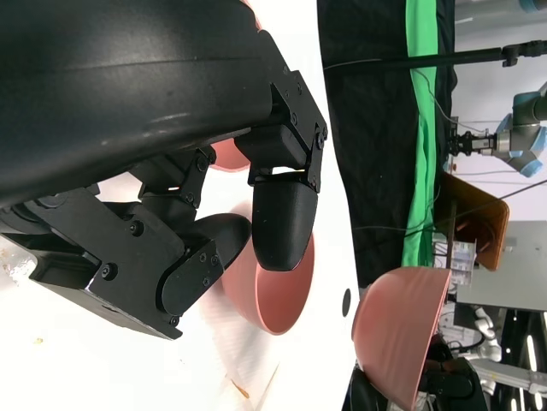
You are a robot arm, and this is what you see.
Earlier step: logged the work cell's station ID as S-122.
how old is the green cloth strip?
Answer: can't tell from the photo
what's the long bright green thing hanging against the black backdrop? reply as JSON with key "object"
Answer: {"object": "green cloth strip"}
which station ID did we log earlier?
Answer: The logged station ID was S-122.
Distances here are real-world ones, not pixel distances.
What's the distance between pixel <379, 262> and pixel <520, 113>?
Answer: 713mm
Q: distance between pixel <493, 350> and the raised bowl at <402, 330>?
Answer: 3212mm
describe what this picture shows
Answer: A sideways wrist-camera view of a black robotic gripper over a white table with pink bowls, with lab gear and another robot arm in the background.
Camera-to-raised bowl at <402, 330> range?
Answer: 236mm
